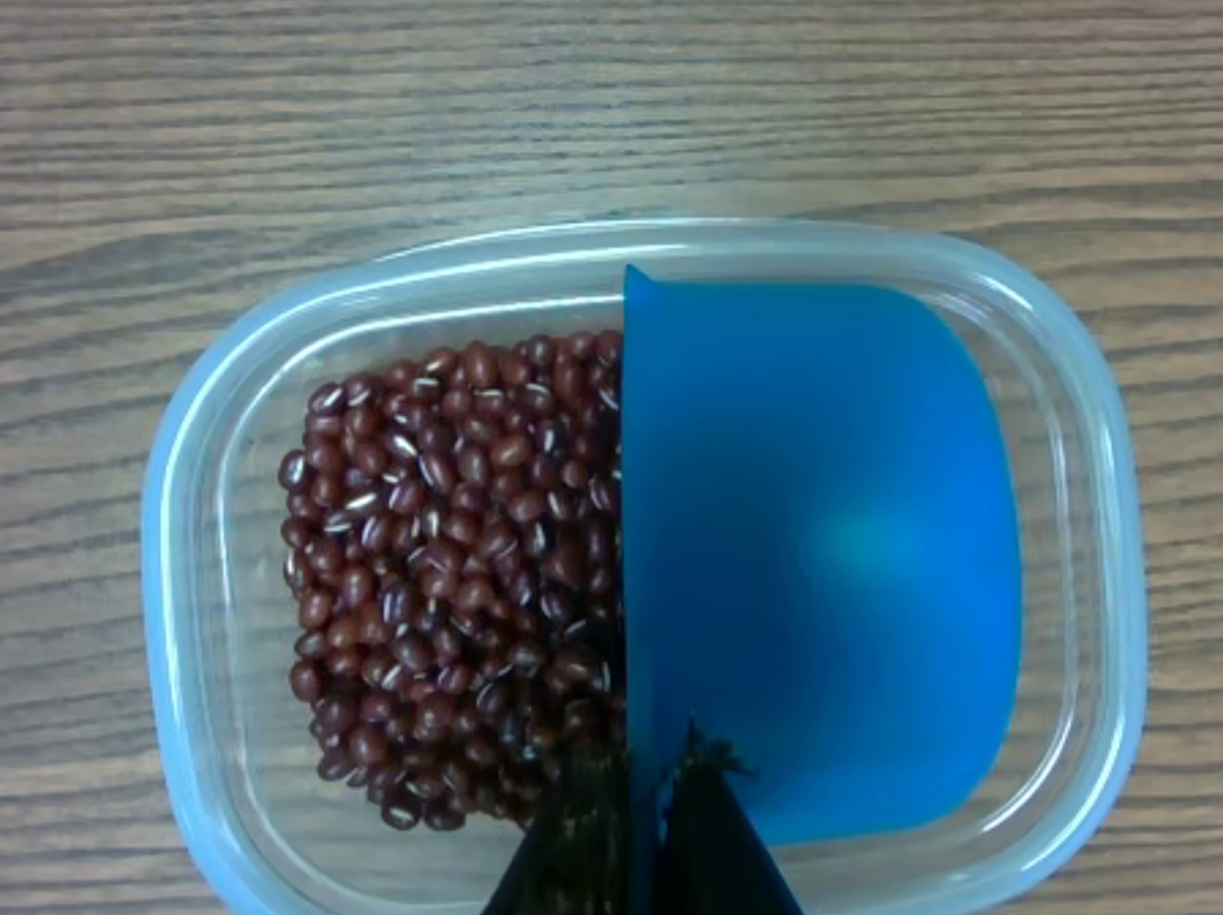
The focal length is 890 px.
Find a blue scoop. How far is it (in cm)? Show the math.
Pixel: (821, 518)
Edge pixels: (821, 284), (821, 837)
Span in pixels = 837 - 284 = 553 px
Physical span: about 8.1 cm
Distance from the camera = focal length * physical span / span in pixels = 890 * 8.1 / 553 = 13.0 cm
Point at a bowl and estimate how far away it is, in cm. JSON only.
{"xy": [360, 894], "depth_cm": 14.3}
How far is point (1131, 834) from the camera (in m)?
0.227
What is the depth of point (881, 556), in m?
0.119
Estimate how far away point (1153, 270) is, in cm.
22.4
